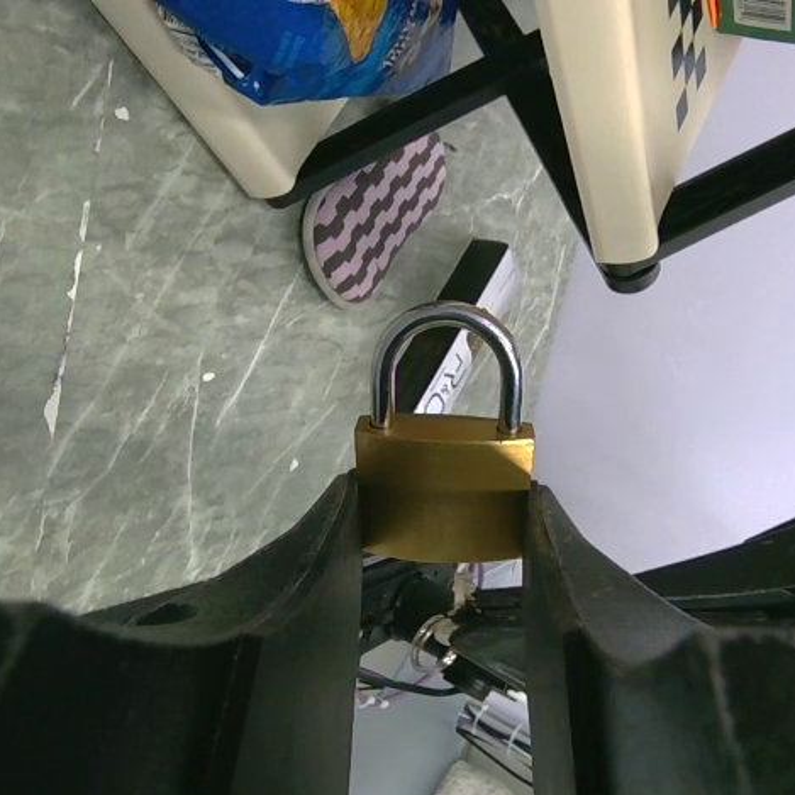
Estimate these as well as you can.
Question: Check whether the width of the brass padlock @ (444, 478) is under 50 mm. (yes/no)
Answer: yes

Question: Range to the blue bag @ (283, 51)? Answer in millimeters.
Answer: Approximately 240 mm.

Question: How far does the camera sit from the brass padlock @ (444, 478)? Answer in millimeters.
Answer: Maybe 136 mm.

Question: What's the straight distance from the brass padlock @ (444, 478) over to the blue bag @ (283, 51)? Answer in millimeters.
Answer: Somewhere around 189 mm.

